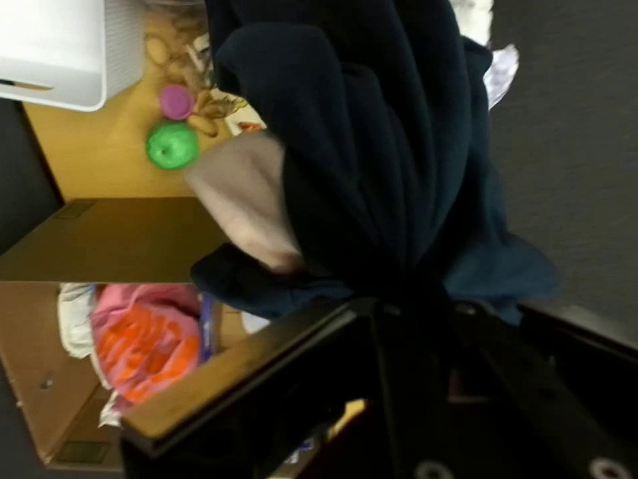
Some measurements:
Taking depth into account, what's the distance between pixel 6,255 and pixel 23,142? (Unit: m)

Straight line: 0.220 meters.

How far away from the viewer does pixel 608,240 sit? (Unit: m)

1.679 meters, roughly.

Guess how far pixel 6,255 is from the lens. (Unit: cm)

Somewhere near 67.0 centimeters.

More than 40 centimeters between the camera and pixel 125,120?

Yes

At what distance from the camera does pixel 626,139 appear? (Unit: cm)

Depth: 152.6 centimeters.

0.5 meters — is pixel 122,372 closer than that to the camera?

No

